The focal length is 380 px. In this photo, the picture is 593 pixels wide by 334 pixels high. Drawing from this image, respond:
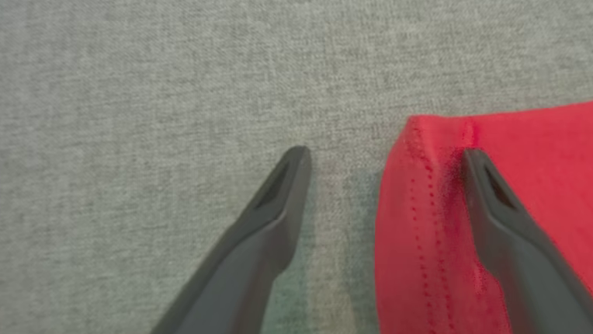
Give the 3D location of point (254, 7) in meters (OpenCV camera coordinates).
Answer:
(-0.013, -0.051, 0.121)

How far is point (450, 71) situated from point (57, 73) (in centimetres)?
12.0

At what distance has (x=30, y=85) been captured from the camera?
13.0 centimetres

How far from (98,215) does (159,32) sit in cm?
5.7

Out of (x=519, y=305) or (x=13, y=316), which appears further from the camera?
(x=13, y=316)

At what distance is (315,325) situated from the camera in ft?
0.340

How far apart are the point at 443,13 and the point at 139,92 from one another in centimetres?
9.6

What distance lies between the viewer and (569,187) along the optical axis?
0.315ft

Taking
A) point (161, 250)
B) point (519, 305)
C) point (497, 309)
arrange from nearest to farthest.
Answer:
point (519, 305)
point (497, 309)
point (161, 250)

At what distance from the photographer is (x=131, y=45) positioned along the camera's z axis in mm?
126

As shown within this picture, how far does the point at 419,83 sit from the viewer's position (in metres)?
0.108

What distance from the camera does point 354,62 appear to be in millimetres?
112

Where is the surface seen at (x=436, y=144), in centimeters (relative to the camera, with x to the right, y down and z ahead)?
(3.9, -0.6, 10.1)

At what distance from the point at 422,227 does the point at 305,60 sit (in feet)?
0.197

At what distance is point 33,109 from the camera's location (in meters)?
0.128

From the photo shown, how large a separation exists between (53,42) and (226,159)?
0.228ft

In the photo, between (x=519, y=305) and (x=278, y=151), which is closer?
(x=519, y=305)

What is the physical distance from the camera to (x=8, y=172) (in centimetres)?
12.7

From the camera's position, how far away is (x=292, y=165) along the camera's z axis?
0.320 ft

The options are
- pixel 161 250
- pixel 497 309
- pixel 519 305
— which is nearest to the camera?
pixel 519 305

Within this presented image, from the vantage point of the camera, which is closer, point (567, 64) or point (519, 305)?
point (519, 305)

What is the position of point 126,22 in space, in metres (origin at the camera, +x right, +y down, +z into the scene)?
(-0.053, -0.046, 0.128)

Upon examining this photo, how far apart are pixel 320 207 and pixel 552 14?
95mm
